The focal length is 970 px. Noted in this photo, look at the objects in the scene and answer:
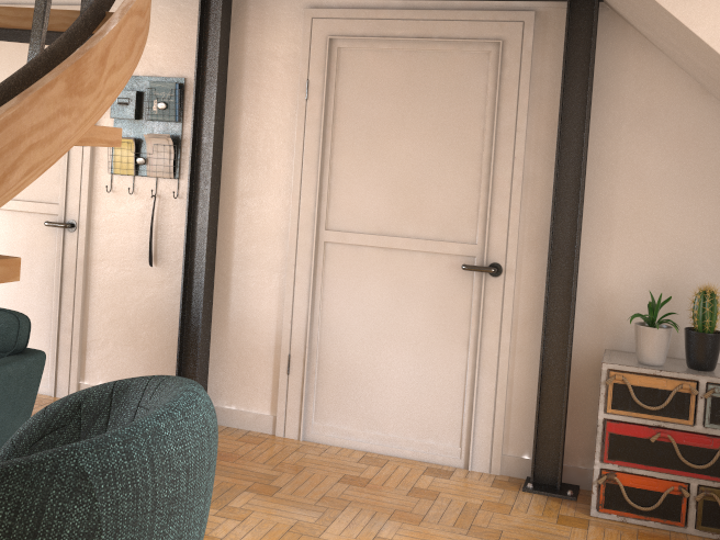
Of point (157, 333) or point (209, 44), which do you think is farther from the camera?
point (157, 333)

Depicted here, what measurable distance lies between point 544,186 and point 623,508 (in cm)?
152

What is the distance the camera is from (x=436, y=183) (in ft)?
16.3

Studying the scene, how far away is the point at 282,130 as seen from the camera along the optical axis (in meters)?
5.18

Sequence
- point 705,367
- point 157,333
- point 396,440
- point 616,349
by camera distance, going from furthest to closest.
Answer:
point 157,333, point 396,440, point 616,349, point 705,367

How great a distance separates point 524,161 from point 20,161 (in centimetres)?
360

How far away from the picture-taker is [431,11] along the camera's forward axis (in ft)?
16.0

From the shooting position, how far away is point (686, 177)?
465 cm

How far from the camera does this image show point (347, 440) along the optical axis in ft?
17.1

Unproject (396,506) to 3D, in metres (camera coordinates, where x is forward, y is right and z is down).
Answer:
(4.44, 0.16, 1.04)

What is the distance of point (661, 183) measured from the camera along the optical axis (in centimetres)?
468

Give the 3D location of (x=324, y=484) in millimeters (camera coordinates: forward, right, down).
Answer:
(4633, -171, 995)

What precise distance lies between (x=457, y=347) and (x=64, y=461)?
325 cm

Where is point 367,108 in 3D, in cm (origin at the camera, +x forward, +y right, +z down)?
(503, 4, -84)

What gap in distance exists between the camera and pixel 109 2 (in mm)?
1889

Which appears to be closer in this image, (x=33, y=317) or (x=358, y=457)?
(x=358, y=457)

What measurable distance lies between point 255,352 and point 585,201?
192 cm

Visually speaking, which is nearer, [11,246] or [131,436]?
[131,436]

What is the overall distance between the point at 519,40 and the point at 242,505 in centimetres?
255

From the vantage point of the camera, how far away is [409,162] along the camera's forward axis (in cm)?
500

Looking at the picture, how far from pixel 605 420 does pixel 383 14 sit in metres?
2.28

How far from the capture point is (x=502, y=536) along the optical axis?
421 cm

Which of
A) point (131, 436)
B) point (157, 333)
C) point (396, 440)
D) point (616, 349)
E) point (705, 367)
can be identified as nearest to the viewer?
point (131, 436)
